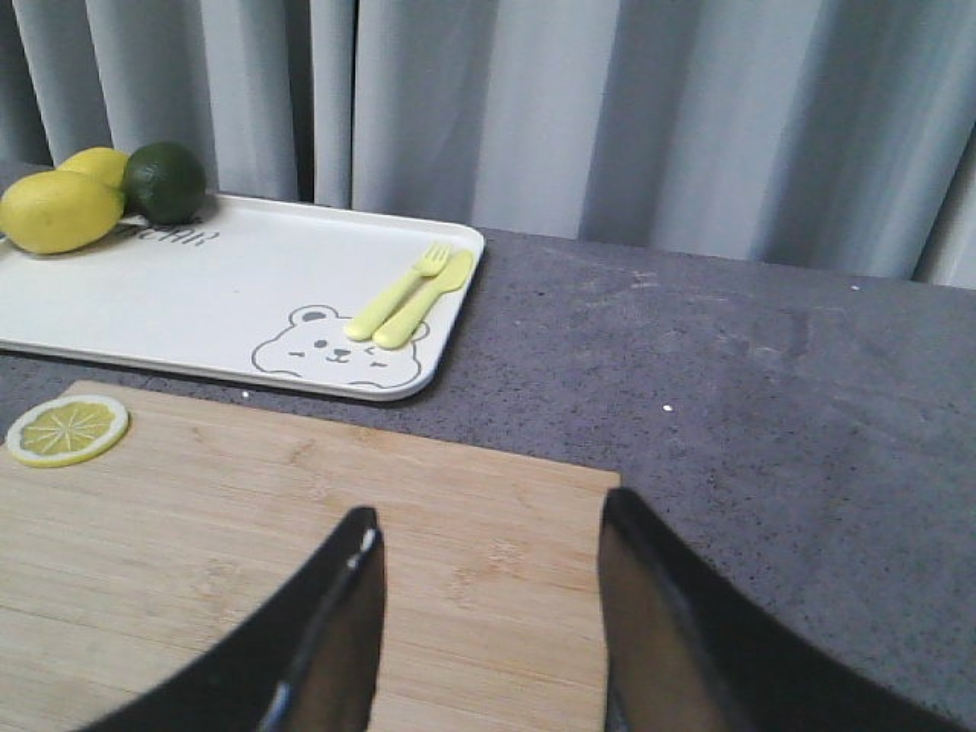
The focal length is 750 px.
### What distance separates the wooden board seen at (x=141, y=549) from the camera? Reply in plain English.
0.348 m or so.

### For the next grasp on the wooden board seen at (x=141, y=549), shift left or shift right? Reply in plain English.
Left, as far as I can tell.

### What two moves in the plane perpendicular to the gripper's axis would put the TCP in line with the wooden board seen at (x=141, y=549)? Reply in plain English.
Go 0.162 m to the left and 0.138 m down.

